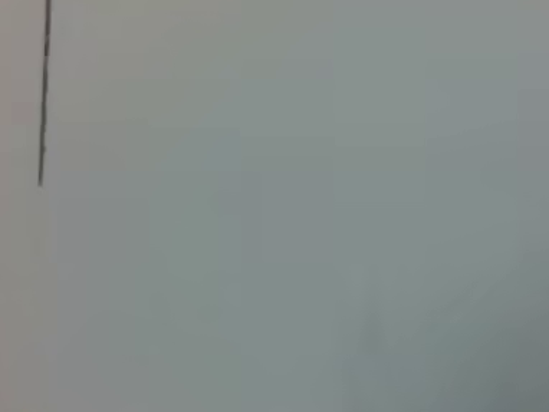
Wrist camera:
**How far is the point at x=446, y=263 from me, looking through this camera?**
Roughly 0.422 meters from the viewpoint.

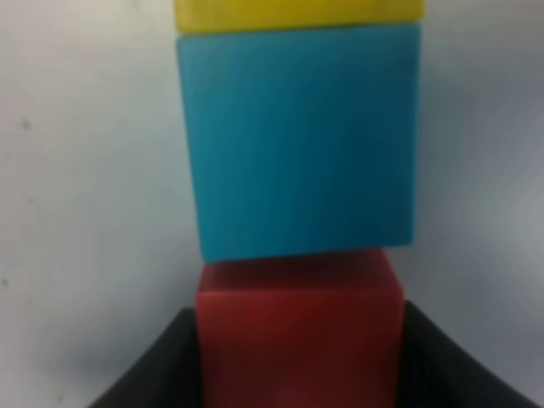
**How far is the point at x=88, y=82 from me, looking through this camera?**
Roughly 0.119 meters from the viewpoint.

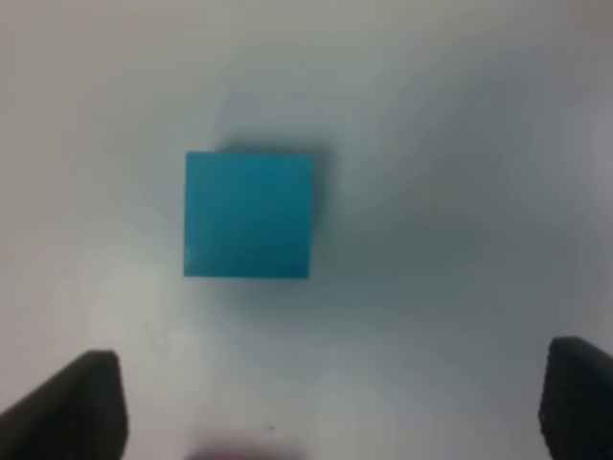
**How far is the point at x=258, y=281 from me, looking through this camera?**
Roughly 0.216 meters from the viewpoint.

